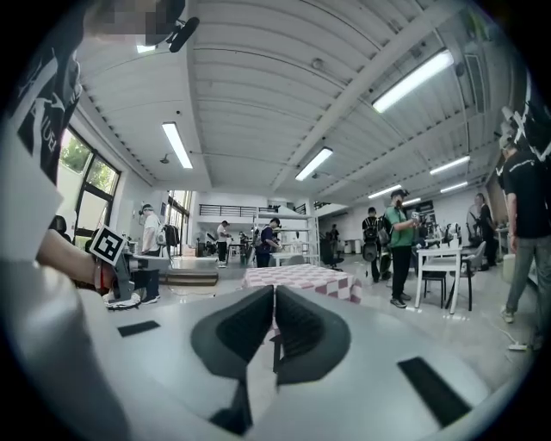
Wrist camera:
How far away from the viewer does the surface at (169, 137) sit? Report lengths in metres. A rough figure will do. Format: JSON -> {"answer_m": 1.4}
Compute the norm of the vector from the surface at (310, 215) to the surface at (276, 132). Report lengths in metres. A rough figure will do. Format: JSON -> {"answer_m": 2.8}
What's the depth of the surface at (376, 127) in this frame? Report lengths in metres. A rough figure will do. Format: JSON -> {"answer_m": 1.7}
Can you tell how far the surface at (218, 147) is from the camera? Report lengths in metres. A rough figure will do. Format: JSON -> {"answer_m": 2.3}
